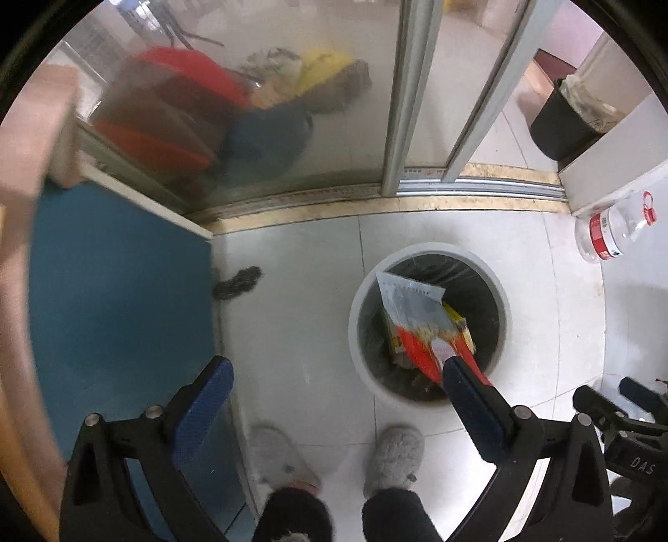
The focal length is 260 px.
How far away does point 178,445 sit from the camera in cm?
5.9

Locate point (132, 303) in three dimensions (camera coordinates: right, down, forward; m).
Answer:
(-0.287, 0.031, 0.284)

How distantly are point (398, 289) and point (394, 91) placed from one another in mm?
290

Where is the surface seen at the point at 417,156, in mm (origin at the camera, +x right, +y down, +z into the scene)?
(196, -294, 529)

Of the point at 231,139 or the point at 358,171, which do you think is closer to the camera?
the point at 231,139

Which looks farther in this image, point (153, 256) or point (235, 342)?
point (235, 342)

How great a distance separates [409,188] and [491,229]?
0.842 feet

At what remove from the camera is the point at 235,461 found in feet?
1.68

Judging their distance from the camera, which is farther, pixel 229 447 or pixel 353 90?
pixel 229 447

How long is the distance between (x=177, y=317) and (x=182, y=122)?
1.112 feet

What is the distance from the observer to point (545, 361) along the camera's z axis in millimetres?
535

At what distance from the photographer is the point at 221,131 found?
35.8 centimetres

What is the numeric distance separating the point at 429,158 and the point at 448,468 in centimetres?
81.4

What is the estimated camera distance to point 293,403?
570 mm

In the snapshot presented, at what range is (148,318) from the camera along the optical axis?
318 mm

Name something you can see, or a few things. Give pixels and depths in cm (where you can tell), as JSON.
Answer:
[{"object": "black bin", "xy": [560, 125]}, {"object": "yellow-edged box", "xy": [459, 329], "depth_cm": 34.7}, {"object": "blue cabinet", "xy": [113, 300], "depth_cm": 24.4}, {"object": "round white trash bin", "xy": [360, 367], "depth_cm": 34.2}]

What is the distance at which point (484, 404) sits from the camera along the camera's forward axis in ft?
0.25

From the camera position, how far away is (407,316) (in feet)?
1.02
